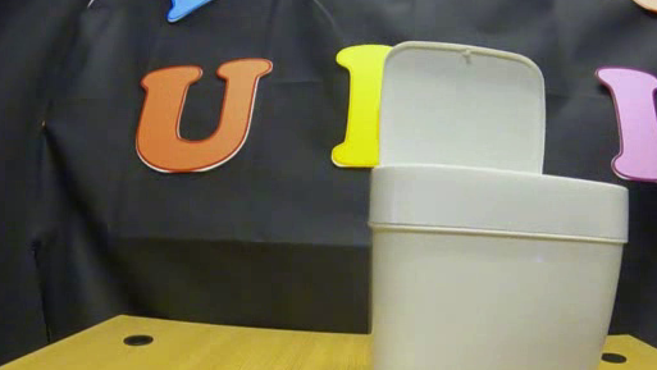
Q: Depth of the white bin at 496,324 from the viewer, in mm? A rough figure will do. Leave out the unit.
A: 219
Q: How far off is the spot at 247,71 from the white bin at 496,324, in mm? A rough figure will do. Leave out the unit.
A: 737
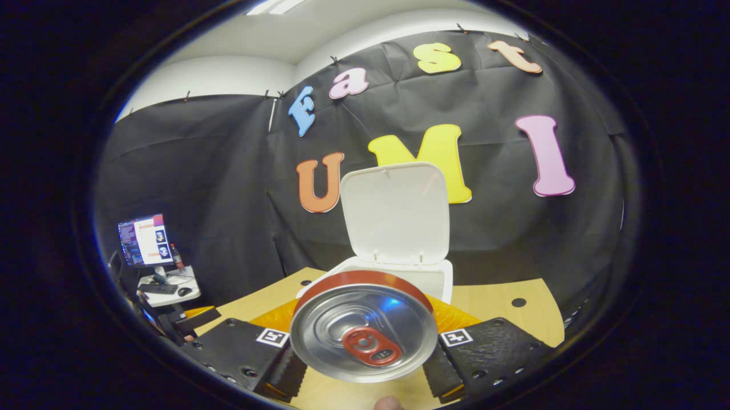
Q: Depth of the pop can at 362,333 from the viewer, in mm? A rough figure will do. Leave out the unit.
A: 71
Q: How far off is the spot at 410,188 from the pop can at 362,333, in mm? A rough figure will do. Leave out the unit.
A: 242
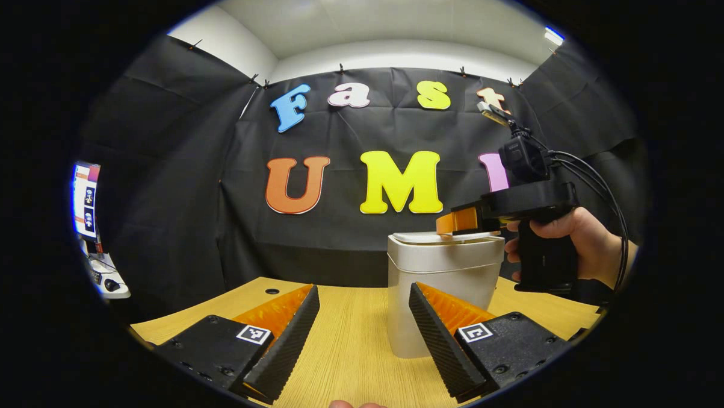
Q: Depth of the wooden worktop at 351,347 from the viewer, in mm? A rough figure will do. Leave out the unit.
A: 288
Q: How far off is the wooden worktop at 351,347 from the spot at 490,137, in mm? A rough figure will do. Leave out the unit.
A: 1040
